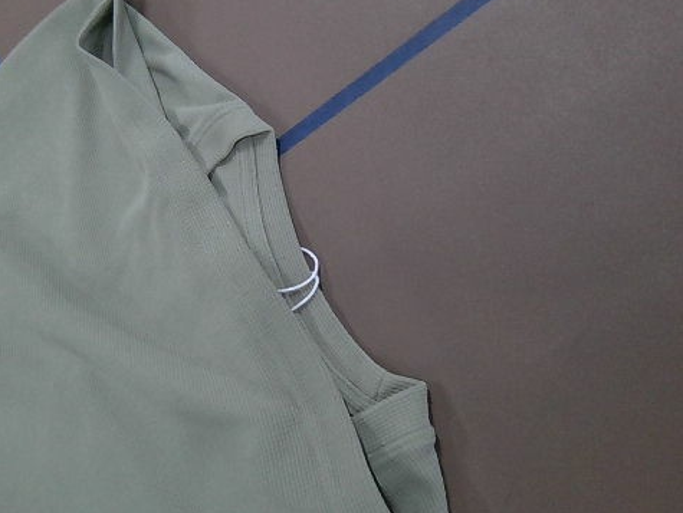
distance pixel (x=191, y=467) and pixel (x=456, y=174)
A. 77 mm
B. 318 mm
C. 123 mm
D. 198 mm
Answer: D
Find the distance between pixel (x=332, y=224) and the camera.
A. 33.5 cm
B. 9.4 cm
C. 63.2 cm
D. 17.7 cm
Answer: A
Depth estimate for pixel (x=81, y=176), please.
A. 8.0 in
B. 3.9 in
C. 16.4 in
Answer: C
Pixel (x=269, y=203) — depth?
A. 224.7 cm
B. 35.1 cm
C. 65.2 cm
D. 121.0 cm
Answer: B
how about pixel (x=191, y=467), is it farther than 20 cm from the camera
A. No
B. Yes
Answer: B
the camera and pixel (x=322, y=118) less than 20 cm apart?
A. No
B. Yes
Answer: A
